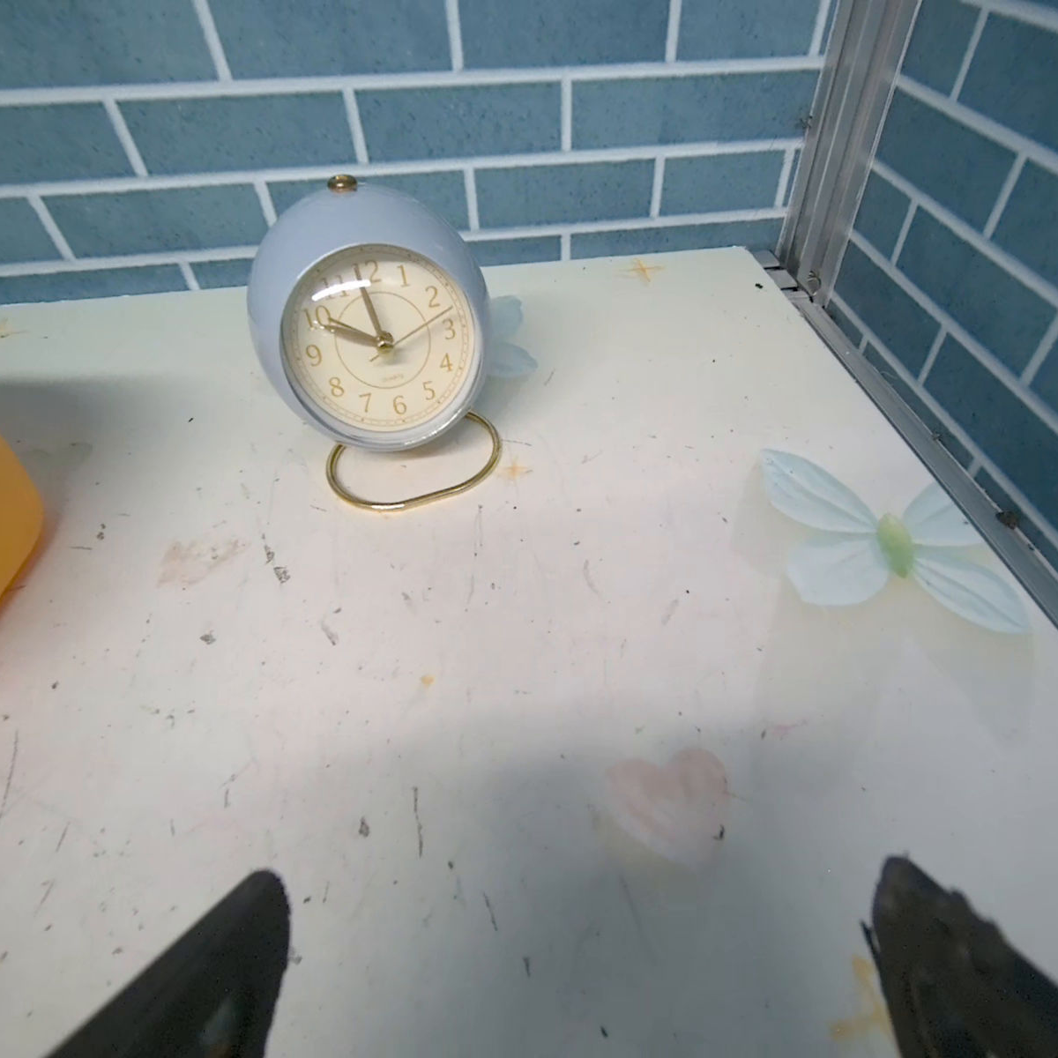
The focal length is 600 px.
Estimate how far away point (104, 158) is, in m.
0.340
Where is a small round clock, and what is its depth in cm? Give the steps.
Position in the image: (370, 302)
Edges: (275, 384), (468, 248)
Apparent size = √((468 − 275)² + (384 − 248)²) = 236 px
True size ≈ 8.4 cm
Distance = focal length × true size / apparent size = 600 × 8.4 / 236 = 21.4 cm
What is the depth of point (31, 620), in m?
0.217
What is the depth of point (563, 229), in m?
0.403
